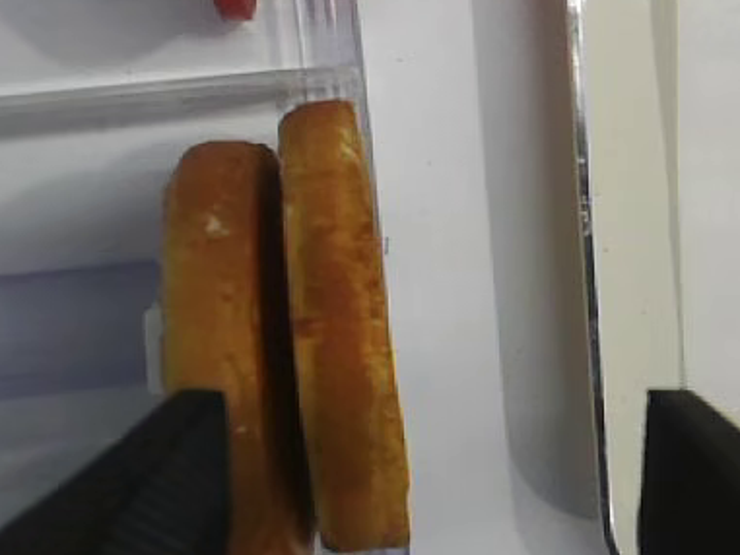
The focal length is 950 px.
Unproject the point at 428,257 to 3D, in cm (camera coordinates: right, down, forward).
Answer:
(1.7, -0.6, 27.1)

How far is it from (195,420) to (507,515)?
0.20 metres

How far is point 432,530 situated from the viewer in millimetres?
288

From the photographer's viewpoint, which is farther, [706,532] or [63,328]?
[63,328]

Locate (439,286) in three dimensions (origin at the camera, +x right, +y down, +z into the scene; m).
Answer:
(0.020, 0.003, 0.273)

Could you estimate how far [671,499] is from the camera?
0.11m

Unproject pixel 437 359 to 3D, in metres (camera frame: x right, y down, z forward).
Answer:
(0.020, 0.024, 0.278)

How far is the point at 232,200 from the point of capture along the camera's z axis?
18.2 cm

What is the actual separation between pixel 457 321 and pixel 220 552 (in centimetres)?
16.5

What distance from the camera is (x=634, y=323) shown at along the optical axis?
0.28 meters

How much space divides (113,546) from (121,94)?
19.4cm

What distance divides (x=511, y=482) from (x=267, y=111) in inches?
5.14

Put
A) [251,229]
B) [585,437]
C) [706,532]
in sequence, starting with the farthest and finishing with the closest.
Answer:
[585,437], [251,229], [706,532]

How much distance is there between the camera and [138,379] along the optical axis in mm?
275

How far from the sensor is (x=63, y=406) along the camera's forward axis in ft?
0.91

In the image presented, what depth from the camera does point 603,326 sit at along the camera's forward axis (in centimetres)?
27.4

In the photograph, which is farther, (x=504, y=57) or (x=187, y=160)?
(x=504, y=57)

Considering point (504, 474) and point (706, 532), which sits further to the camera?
point (504, 474)

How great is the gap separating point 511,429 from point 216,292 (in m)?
0.14

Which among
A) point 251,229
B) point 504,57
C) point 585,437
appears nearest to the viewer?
point 251,229

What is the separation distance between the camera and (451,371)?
10.96 inches

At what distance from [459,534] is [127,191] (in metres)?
0.14

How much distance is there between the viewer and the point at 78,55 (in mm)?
257
